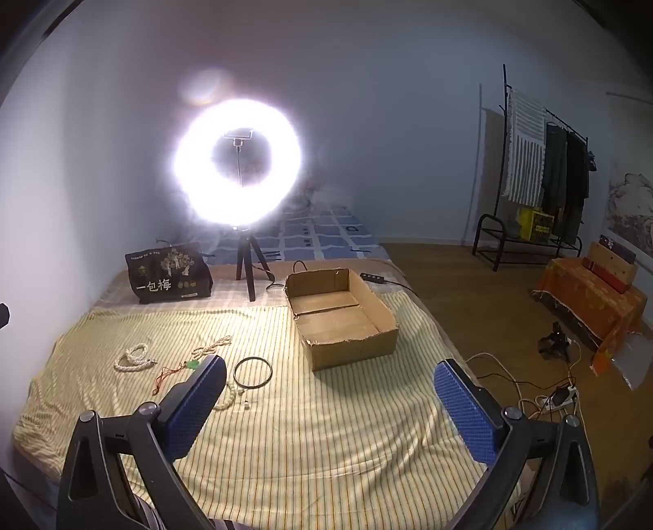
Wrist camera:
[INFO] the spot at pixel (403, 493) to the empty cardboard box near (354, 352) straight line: 0.25 metres
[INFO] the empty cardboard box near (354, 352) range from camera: 0.41 metres
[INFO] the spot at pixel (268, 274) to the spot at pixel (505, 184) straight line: 1.89 metres
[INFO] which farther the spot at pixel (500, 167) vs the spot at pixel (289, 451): the spot at pixel (500, 167)
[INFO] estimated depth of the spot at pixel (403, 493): 0.23 metres
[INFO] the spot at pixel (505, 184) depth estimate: 1.49 metres
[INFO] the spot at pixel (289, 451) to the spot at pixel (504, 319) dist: 1.27 metres
